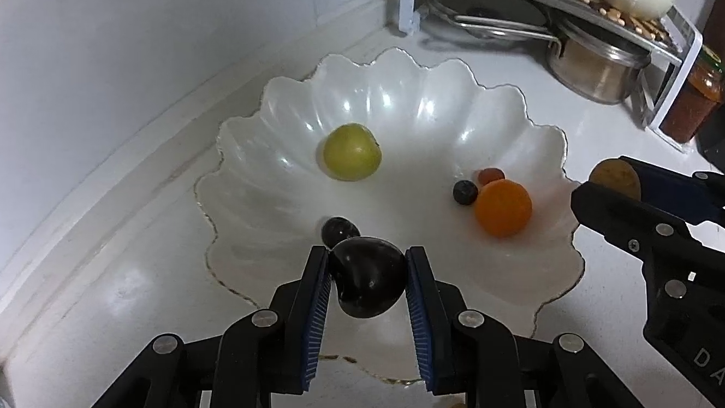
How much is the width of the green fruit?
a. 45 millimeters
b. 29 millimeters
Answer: a.
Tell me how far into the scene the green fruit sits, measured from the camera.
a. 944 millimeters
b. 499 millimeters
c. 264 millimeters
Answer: c.
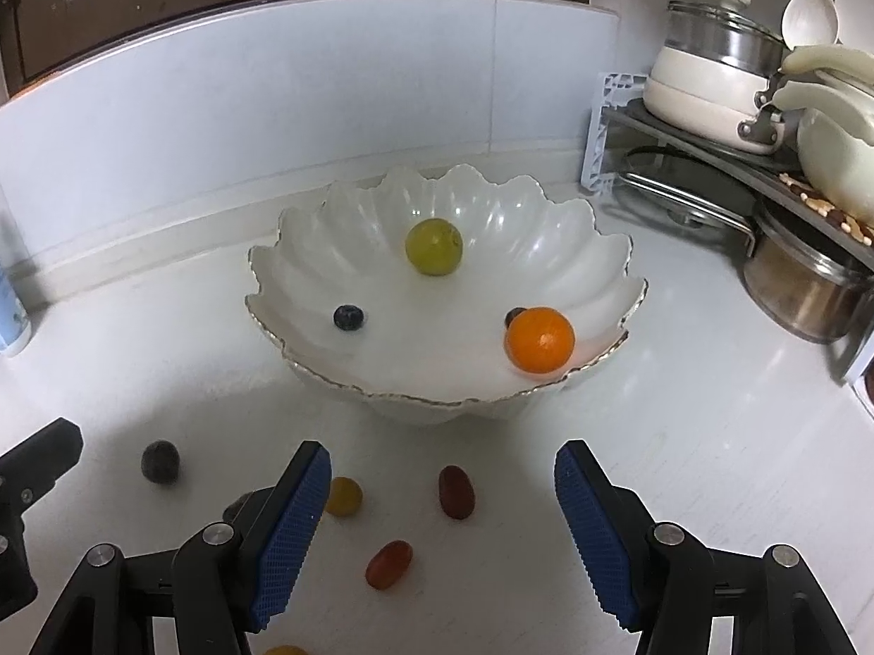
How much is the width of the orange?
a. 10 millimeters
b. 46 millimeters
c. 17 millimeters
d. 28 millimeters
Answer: b.
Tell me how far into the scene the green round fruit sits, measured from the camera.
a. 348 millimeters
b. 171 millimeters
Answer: a.
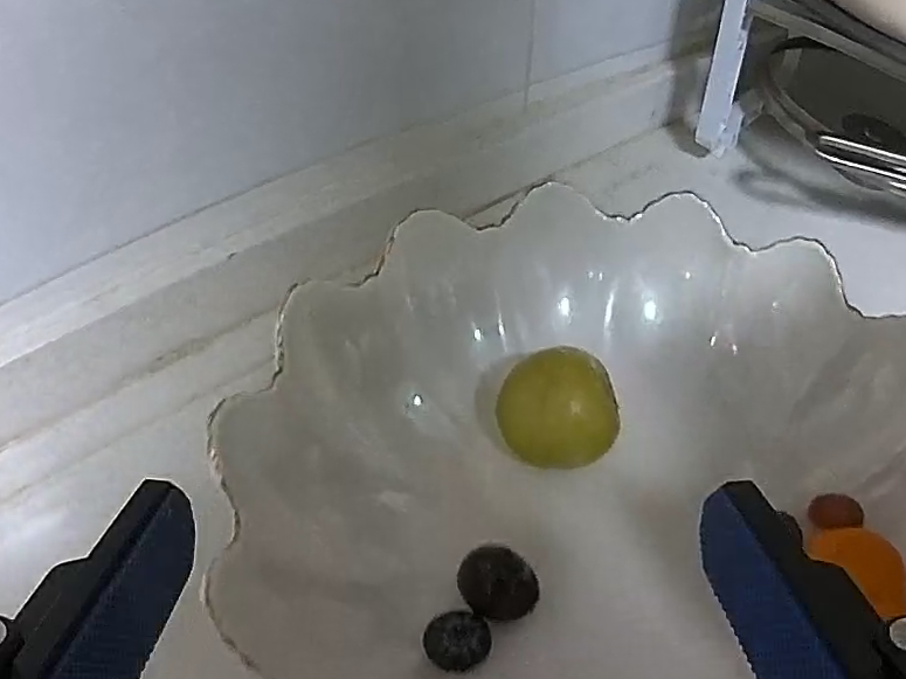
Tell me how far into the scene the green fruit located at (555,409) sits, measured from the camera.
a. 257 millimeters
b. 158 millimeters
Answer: a.
